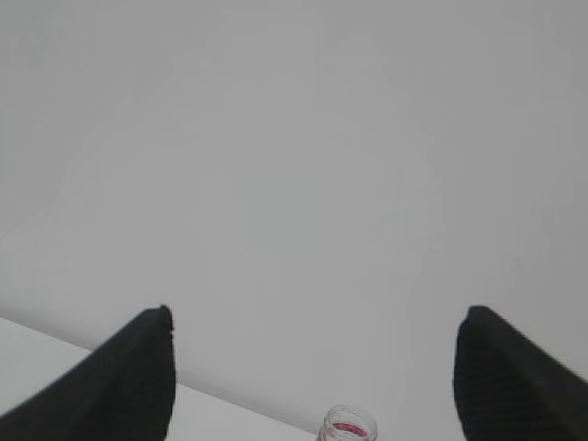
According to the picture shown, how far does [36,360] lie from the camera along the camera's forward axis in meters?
0.65

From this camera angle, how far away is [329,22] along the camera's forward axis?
54.1 centimetres

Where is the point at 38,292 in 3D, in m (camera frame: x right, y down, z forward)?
(-0.326, 0.092, 0.723)

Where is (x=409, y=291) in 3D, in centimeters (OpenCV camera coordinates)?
(12.3, 7.6, 58.1)

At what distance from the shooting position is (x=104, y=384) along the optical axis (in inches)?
3.36

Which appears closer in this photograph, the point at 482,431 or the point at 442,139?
the point at 482,431

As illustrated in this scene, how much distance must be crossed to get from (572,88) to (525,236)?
14.5 cm

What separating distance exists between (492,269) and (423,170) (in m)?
0.12

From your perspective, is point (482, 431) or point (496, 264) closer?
point (482, 431)

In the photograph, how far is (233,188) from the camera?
2.013 feet

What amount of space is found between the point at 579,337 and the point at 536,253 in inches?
3.79

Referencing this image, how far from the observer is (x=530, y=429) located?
0.08m

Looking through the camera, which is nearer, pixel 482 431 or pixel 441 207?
pixel 482 431

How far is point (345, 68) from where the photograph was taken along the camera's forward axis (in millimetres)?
546

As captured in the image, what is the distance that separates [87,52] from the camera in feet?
2.06

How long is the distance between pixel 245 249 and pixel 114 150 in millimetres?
190

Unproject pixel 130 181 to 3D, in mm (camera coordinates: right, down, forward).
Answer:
(-190, -45, 649)

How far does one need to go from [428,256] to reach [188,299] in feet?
0.95

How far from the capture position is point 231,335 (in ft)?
2.15

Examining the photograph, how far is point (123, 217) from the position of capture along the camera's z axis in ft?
2.17

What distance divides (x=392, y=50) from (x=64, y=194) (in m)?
0.42
